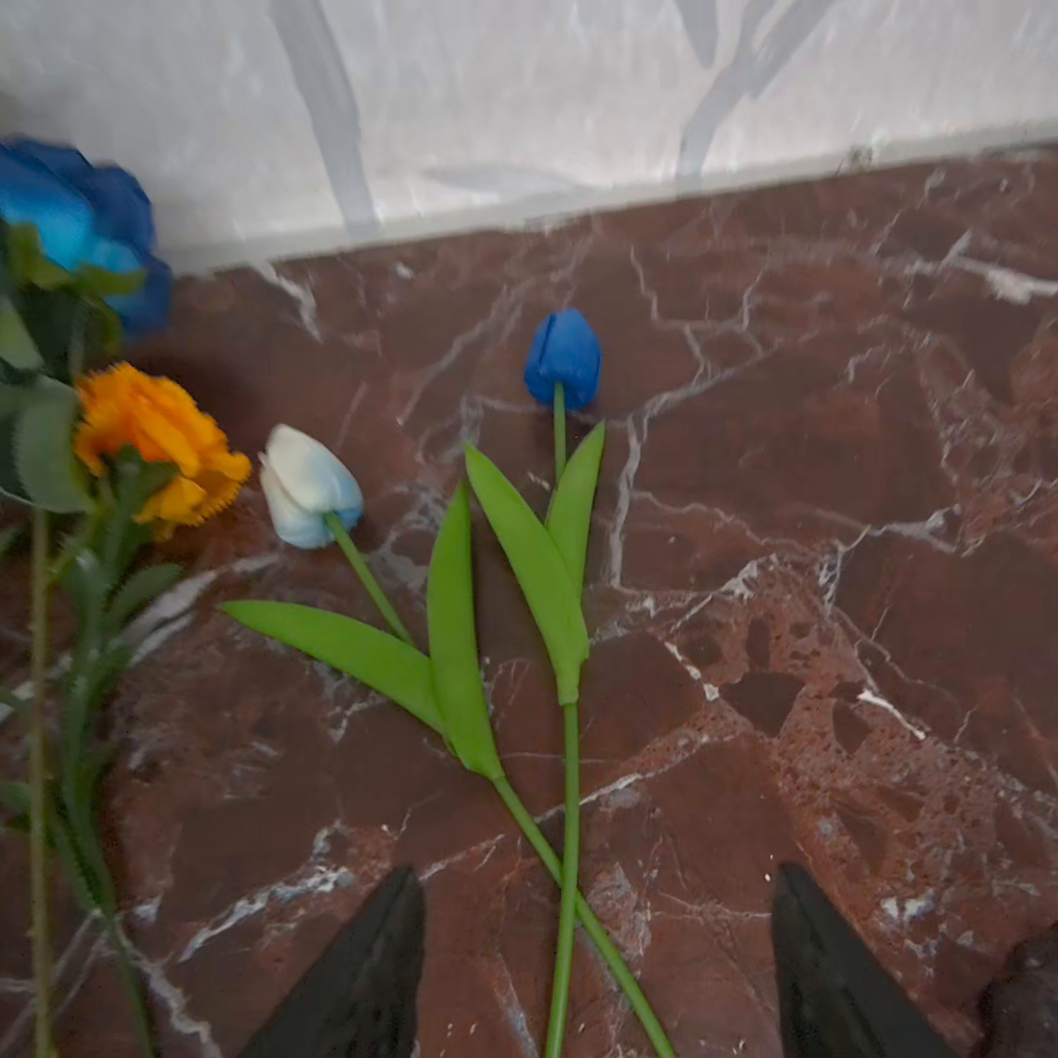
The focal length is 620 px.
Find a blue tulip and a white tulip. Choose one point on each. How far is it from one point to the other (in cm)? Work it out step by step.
Blue tulip: pixel (564, 361), depth ~ 27.0 cm
White tulip: pixel (307, 479), depth ~ 23.7 cm
Gap across the image ~ 11.0 cm
Depth gap = 27.0 - 23.7 = 3.3 cm
Distance = sqrt(gap across the image**2 + depth gap**2) = sqrt(11.0**2 + 3.3**2) = 11.5 cm
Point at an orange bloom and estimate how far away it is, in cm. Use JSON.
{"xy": [141, 410], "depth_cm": 22.7}
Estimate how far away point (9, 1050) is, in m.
0.19
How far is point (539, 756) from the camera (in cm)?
23.0
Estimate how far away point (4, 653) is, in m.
0.24
